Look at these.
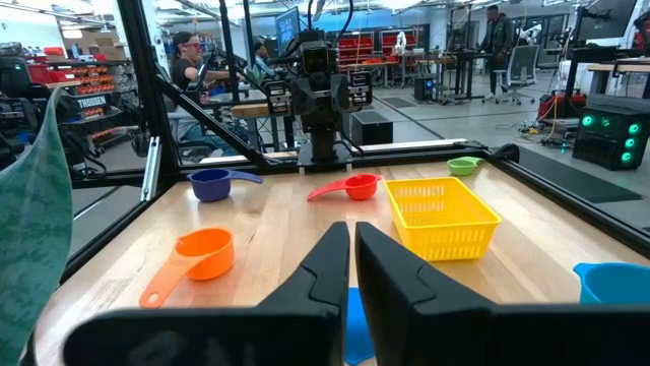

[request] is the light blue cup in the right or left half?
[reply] right
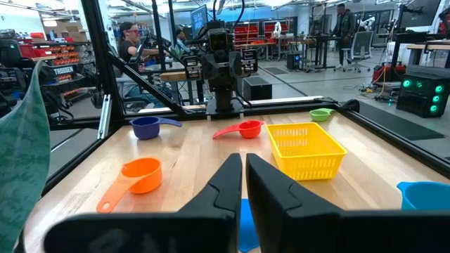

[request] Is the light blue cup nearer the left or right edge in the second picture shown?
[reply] right
